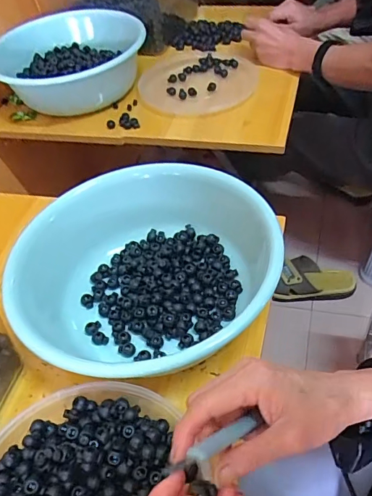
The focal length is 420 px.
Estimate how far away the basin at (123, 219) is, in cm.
51.0
